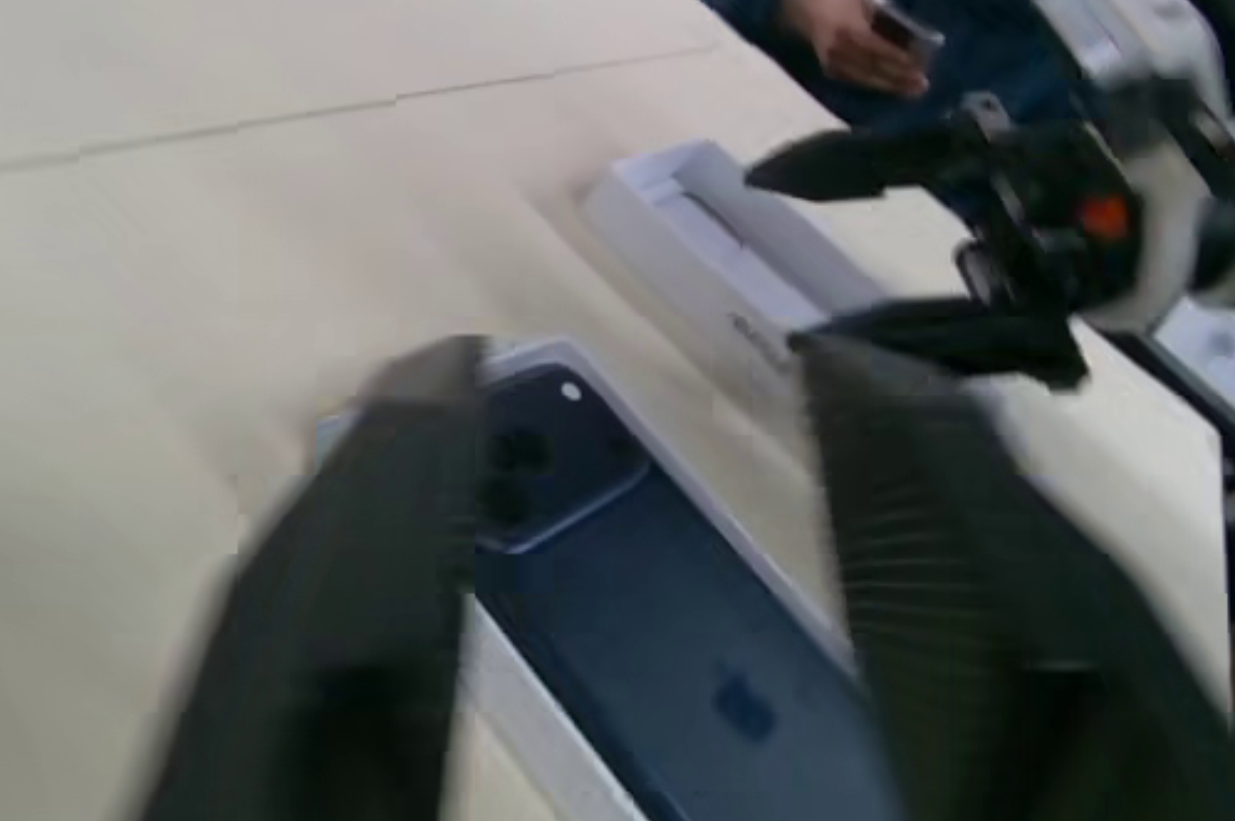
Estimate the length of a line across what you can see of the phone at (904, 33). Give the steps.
Real size ≈ 6.4 cm
Edges: (874, 13), (936, 54)
Apparent size = √((936 - 874)² + (54 - 13)²) = 74 px
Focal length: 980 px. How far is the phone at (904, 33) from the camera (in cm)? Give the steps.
Depth = focal length × real size / apparent size = 980 × 6.4 / 74 = 84.8 cm
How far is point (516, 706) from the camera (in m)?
0.215
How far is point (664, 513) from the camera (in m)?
0.269
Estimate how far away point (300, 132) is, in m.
0.341
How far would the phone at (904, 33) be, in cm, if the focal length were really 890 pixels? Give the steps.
Depth = focal length × real size / apparent size = 890 × 6.4 / 74 = 77.0 cm
